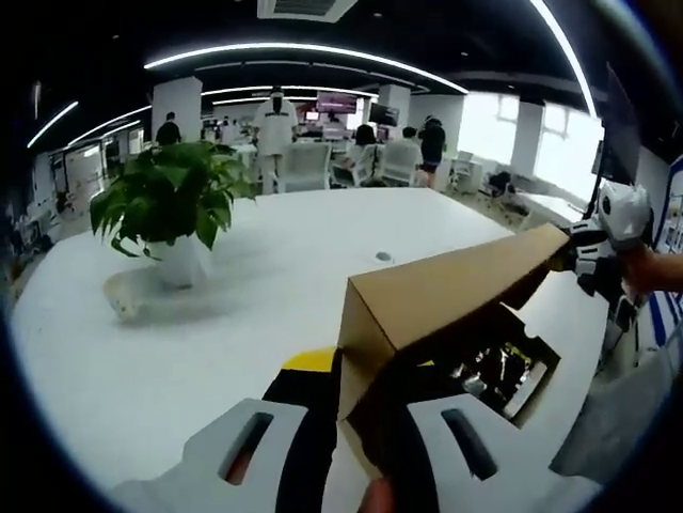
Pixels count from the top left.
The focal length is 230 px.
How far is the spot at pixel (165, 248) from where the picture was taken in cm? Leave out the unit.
32.6
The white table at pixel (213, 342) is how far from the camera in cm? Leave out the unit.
29.9
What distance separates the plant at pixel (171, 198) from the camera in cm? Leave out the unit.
27.8
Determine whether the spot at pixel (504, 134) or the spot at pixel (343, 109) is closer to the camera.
spot at pixel (343, 109)
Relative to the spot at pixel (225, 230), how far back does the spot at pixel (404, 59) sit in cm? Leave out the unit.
329.3
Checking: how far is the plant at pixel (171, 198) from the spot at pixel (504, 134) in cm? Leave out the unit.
602.5
